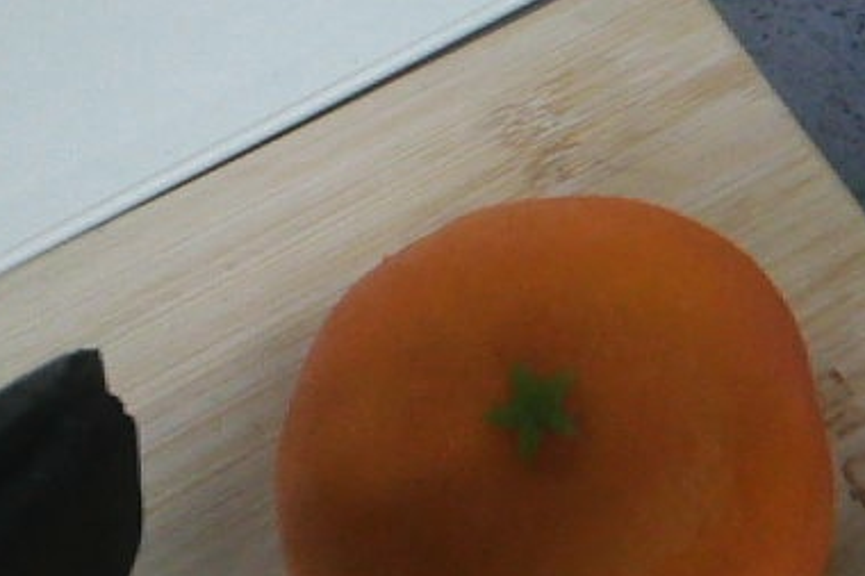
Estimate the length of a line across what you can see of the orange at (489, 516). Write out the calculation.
Real size ~ 6.8 cm
Edges: (290, 566), (822, 433)
Size in the image = sqrt((822 - 290)**2 + (566 - 433)**2) = 548 px
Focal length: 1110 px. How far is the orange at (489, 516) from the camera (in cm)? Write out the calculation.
Depth = focal length * real size / size in the image = 1110 * 6.8 / 548 = 13.8 cm
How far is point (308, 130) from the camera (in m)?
0.206
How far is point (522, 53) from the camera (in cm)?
21.2
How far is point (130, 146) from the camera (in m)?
0.218
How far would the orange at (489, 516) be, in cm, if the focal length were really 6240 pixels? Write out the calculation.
Depth = focal length * real size / size in the image = 6240 * 6.8 / 548 = 77.4 cm
